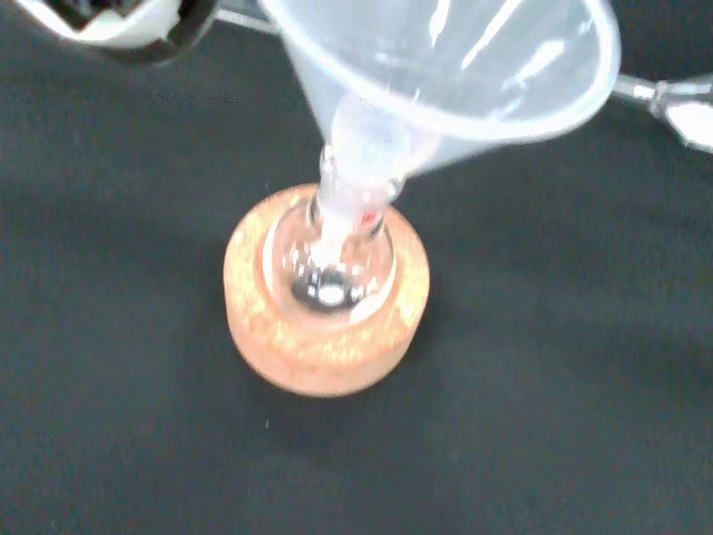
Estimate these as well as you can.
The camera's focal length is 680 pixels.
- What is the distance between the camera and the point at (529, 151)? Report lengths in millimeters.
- approximately 342 mm
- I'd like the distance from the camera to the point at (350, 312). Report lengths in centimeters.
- approximately 24.5 cm
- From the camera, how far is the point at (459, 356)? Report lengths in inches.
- approximately 11.0 in
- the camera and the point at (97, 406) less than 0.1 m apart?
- no
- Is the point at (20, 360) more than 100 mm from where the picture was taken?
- yes
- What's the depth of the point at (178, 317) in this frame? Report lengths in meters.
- approximately 0.270 m
